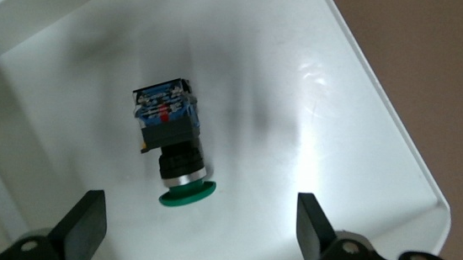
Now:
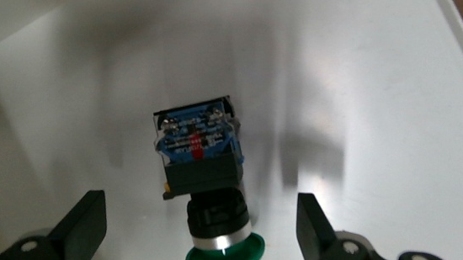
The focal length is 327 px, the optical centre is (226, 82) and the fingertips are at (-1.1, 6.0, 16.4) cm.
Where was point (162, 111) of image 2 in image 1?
[138, 89]
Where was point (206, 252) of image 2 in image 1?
[172, 187]
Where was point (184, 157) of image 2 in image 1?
[155, 121]
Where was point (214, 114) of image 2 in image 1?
[175, 89]
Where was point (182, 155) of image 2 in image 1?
[153, 119]
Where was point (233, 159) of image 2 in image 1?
[189, 120]
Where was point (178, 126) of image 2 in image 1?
[150, 99]
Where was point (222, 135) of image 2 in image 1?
[181, 104]
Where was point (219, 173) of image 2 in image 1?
[180, 131]
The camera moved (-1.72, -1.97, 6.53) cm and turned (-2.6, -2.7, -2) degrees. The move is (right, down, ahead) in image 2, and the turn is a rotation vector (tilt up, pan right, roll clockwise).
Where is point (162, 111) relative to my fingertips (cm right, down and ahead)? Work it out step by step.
In image 1: (138, 89)
Lens distortion: small
Corrected for the turn = (138, 89) rotated by (2.6, 2.7, 2) degrees = (154, 71)
Disparity in y = 71 - 111 = -40 px
Pixels from centre = 71 - 82 = -11 px
Depth = (focal length * move down - pixels from centre * move ahead) / disparity = (327 * (-1.97) - (-11) * 6.53) / (-40) = (-644.19 - (-71.83)) / (-40) = -572.36 / (-40) = 14.3 cm
Right of the camera = (x - centre x) * depth / focal length = (162 - 226) * 14.3 / 327 = -2.8 cm
Down from the camera = (y - centre y) * depth / focal length = (111 - 82) * 14.3 / 327 = 1.3 cm
From the fingertips = (right, down, depth) - fingertips = (-2.8, 1.3, 14.3) - (-1.1, 6.0, 16.4) = (-1.7, -4.7, -2.1) cm
If I closed now, would that point be between the fingertips? no
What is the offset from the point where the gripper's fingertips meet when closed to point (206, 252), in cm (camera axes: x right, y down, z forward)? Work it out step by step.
In image 1: (172, 187)
Lens distortion: small
Corrected for the turn = (172, 187) rotated by (2.6, 2.7, 2) degrees = (185, 169)
Disparity in y = 169 - 252 = -83 px
Pixels from centre = 169 - 82 = 87 px
Depth = (focal length * move down - pixels from centre * move ahead) / disparity = (327 * (-1.97) - 87 * 6.53) / (-83) = (-644.19 - 568.11) / (-83) = -1212.3 / (-83) = 14.6 cm
Right of the camera = (x - centre x) * depth / focal length = (206 - 226) * 14.6 / 327 = -0.9 cm
Down from the camera = (y - centre y) * depth / focal length = (252 - 82) * 14.6 / 327 = 7.6 cm
From the fingertips = (right, down, depth) - fingertips = (-0.9, 7.6, 14.6) - (-1.1, 6.0, 16.4) = (0.2, 1.6, -1.8) cm
If I closed now, would that point be between the fingertips? maybe
